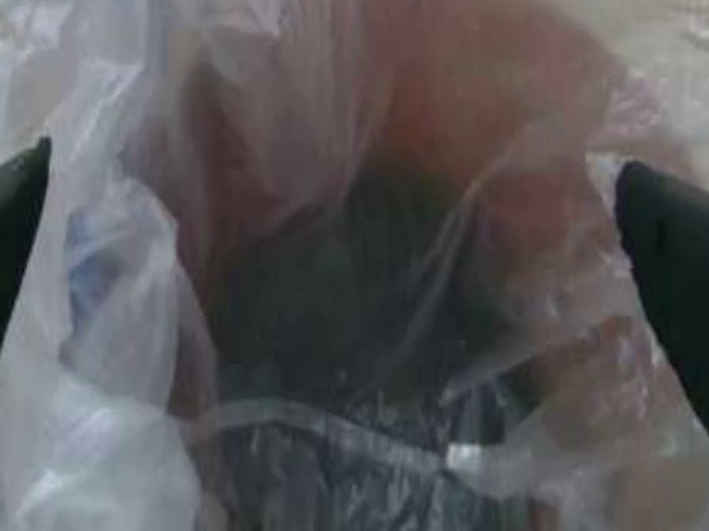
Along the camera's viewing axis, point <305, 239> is 0.280 m out.
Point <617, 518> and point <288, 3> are 0.176 m apart.
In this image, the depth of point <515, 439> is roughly 0.294 m.
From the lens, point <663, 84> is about 0.222 m away.
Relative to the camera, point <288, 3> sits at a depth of 0.184 m.
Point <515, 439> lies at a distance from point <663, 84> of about 0.118 m.
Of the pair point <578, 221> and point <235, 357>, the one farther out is point <235, 357>.
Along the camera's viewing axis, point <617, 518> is 0.266 m out.
